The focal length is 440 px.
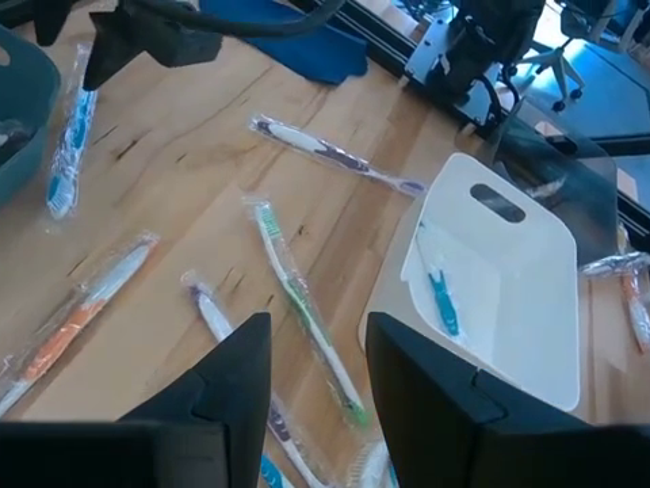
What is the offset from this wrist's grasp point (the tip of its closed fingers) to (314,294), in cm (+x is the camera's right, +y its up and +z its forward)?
(-0.9, -2.0, 24.0)

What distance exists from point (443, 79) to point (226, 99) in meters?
0.30

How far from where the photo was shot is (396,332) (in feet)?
0.30

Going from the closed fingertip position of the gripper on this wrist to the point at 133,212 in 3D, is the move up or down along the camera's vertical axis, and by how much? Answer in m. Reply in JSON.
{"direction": "up", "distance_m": 0.044}

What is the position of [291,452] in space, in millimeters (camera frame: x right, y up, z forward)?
(-21, -132, 275)

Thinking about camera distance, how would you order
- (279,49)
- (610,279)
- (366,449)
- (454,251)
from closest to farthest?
(366,449) < (454,251) < (279,49) < (610,279)

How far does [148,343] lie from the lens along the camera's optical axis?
270 mm

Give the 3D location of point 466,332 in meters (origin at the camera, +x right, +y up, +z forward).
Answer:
(0.123, -0.078, 0.395)

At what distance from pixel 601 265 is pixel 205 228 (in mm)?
484

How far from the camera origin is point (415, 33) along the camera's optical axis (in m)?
0.67

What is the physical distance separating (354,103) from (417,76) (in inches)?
4.59

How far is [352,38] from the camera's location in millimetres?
562

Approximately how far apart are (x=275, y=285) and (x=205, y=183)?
104mm

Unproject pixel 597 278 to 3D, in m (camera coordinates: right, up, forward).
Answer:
(0.325, -0.041, 0.552)

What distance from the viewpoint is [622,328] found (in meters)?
0.52

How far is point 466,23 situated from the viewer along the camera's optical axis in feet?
1.80

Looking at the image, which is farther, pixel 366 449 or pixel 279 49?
pixel 279 49

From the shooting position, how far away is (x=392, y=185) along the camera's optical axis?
46.4cm

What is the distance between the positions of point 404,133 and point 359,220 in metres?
0.17

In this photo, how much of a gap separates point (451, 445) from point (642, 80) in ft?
16.40

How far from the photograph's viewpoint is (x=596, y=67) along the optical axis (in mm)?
3772

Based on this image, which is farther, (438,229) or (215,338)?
(438,229)

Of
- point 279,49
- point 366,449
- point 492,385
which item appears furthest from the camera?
point 279,49

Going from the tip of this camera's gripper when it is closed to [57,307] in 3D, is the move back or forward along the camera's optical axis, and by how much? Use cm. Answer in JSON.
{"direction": "forward", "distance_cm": 14.6}

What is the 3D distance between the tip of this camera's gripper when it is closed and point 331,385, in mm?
220

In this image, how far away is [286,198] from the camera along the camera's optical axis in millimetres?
390

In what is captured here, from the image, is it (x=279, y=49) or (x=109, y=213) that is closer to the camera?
(x=109, y=213)
